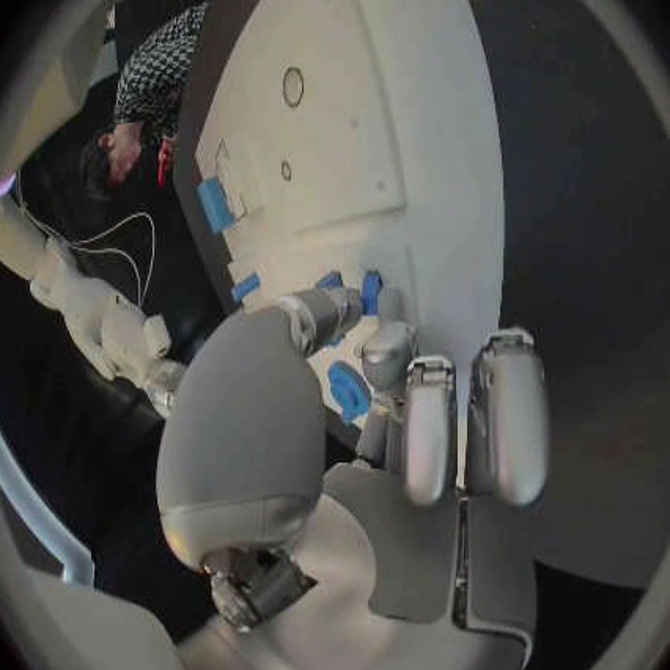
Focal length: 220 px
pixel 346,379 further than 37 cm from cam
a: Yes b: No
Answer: b
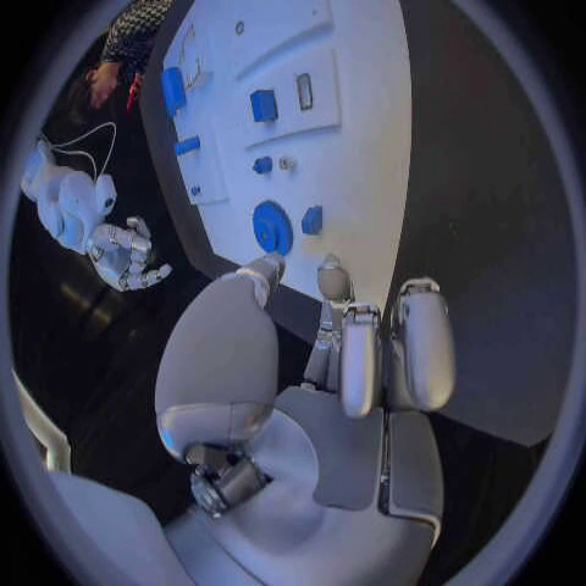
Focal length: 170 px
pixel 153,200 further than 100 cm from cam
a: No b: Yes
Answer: a
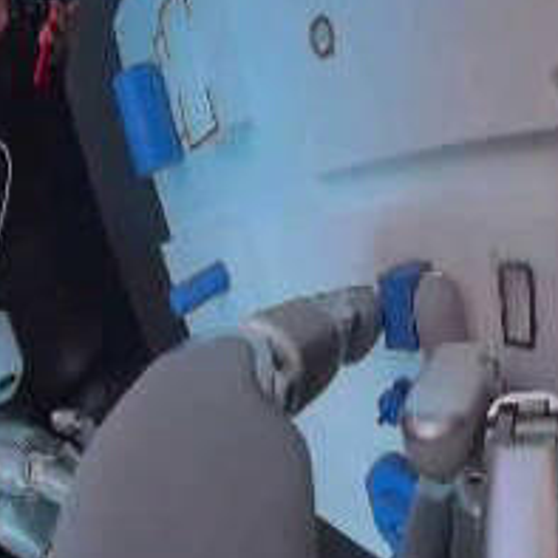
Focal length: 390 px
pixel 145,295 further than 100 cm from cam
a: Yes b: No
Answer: b
